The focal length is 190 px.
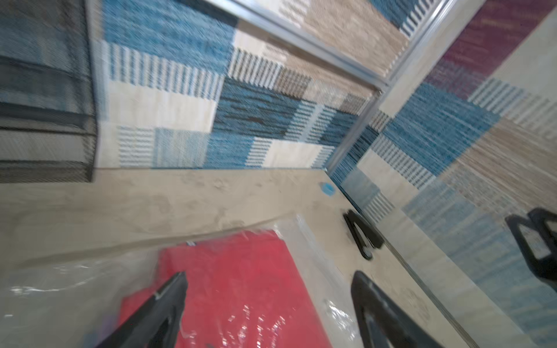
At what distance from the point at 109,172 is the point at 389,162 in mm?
844

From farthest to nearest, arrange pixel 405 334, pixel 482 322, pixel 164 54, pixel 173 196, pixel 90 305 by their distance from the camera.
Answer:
pixel 482 322
pixel 173 196
pixel 164 54
pixel 90 305
pixel 405 334

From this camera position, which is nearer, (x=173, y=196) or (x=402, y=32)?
(x=173, y=196)

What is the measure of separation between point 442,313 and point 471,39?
2.379 ft

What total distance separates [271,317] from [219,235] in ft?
0.606

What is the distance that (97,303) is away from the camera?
273 mm

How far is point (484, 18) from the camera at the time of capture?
0.516m

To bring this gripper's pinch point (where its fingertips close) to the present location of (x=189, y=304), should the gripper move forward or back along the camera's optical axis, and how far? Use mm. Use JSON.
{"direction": "forward", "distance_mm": 180}

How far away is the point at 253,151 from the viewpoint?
64.4 centimetres

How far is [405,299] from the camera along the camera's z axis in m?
0.516

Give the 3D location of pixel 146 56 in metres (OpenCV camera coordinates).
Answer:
(-0.230, -0.197, 0.365)

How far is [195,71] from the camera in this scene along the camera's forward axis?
417 mm

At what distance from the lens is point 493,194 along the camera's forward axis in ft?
1.636

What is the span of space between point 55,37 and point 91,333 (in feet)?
1.304

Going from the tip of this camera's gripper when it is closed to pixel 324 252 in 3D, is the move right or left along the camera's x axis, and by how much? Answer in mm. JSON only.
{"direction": "right", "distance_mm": 146}

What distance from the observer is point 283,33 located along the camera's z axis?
406mm

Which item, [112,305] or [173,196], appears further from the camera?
[173,196]

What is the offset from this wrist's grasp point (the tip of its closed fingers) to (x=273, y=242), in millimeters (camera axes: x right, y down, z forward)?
(8, 99, 326)

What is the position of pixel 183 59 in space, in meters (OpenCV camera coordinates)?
(-0.174, -0.207, 0.393)

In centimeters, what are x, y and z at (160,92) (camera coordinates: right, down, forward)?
(-23.0, -15.2, 41.3)

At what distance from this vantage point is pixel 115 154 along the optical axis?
1.451 ft

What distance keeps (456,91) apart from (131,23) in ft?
2.651

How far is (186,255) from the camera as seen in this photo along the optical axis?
32.4 cm

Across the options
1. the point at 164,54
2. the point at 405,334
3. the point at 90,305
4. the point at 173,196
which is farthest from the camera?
the point at 173,196

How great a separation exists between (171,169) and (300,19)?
0.460 m

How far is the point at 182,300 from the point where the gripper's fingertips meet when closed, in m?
0.043

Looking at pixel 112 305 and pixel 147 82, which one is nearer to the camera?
pixel 112 305
